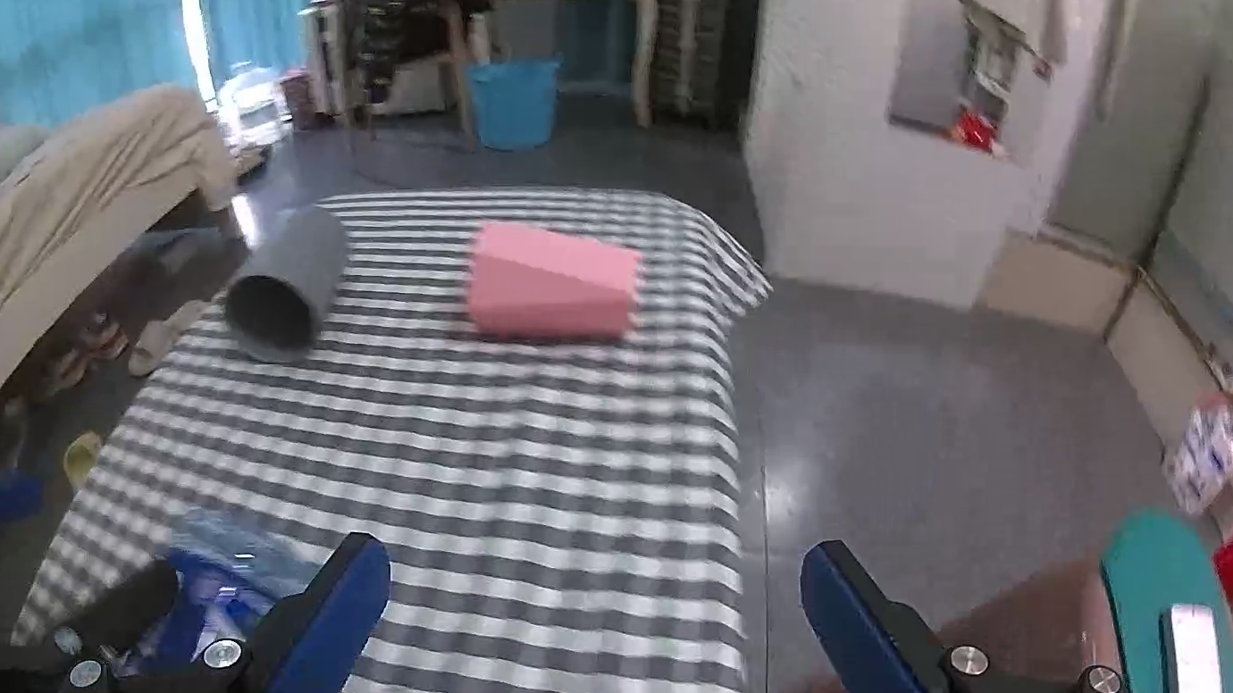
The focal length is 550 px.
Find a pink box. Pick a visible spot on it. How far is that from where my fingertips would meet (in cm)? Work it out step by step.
Where the fingertips would meet: at (602, 540), depth: about 12.9 cm
Pink box: at (535, 281), depth: about 30.8 cm
Ahead = object depth - fingertip depth = 30.8 - 12.9 = 17.9 cm
Right of the fingertips: about -3.6 cm
Down from the fingertips: about -9.7 cm
Distance = sqrt(ahead^2 + right^2 + down^2) = sqrt(17.9^2 + (-3.6)^2 + (-9.7)^2) = 20.7 cm
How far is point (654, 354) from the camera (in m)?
0.328
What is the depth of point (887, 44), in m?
0.852
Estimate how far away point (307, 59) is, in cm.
212.2
